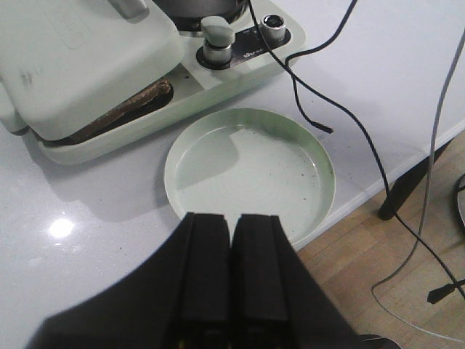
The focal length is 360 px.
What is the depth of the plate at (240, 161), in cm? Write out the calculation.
Physical span ≈ 18.5 cm
Edges: (167, 156), (334, 187)
Apparent span = √((334 − 167)² + (187 − 156)²) = 170 px
Depth = focal length × physical span / apparent span = 360 × 18.5 / 170 = 39.2 cm
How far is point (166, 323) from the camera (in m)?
0.066
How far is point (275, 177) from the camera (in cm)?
40.2
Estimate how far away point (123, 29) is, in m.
0.341
